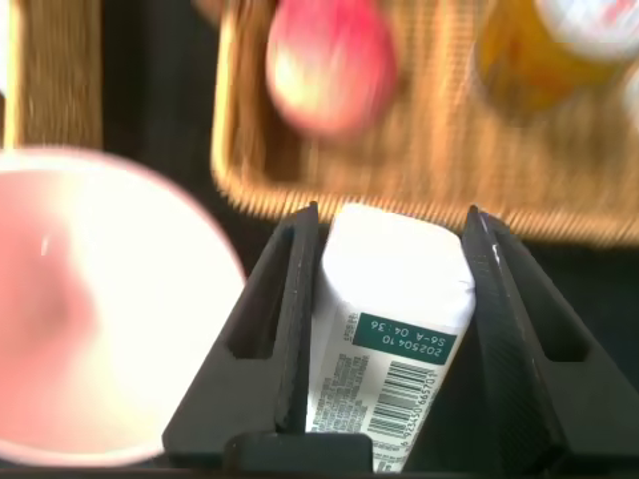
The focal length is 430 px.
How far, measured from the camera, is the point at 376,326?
0.393 ft

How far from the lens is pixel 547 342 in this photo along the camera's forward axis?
0.315 feet

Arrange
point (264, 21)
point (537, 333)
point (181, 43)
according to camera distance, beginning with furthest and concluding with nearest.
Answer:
1. point (181, 43)
2. point (264, 21)
3. point (537, 333)

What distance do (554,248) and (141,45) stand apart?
11.13 inches

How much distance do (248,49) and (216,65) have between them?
6.9cm

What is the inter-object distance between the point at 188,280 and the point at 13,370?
3.75 inches

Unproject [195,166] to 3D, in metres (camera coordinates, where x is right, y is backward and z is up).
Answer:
(-0.076, -0.274, 0.045)

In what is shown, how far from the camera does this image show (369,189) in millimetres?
261

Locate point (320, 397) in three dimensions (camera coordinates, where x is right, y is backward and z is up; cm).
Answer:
(0.0, -13.7, -5.0)

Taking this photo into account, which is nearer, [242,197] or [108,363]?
[242,197]

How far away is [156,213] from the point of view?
20.1cm

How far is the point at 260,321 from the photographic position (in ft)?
0.334

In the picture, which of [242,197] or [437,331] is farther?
[242,197]

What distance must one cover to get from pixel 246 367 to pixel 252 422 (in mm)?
13

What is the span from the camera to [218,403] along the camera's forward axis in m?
0.080

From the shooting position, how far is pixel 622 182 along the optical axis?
0.801 feet

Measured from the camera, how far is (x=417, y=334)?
0.119 meters

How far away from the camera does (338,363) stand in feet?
0.425

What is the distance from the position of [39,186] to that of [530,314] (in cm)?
19.7

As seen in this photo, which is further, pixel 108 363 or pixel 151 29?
pixel 151 29

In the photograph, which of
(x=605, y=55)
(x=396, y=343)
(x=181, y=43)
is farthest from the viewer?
(x=181, y=43)

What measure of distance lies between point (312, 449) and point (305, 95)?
0.179 metres

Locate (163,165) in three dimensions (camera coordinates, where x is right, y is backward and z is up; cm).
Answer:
(-9.6, -27.6, 4.6)
